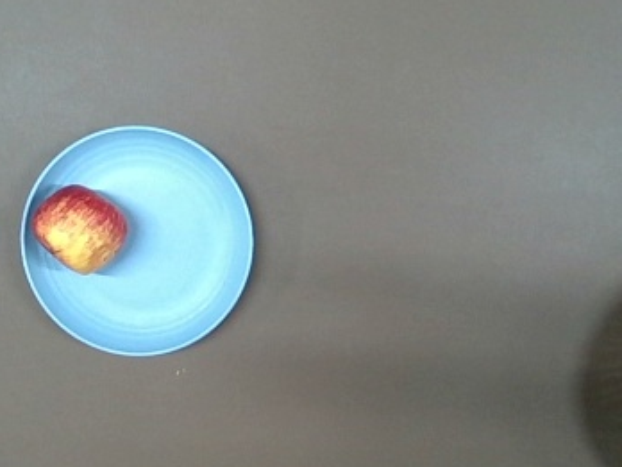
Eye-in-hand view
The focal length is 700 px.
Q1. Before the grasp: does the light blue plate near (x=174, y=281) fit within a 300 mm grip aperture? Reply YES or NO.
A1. YES

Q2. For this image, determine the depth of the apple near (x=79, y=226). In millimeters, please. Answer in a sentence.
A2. In this image, the depth of the apple near (x=79, y=226) is roughly 547 mm.

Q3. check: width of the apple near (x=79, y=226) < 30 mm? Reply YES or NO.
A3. NO

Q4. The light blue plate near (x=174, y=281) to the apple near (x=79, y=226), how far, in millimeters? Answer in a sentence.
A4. A string stretched from the light blue plate near (x=174, y=281) to the apple near (x=79, y=226) would measure 109 mm.

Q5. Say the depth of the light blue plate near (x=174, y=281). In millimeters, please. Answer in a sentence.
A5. The picture puts the light blue plate near (x=174, y=281) at a depth of 620 mm.

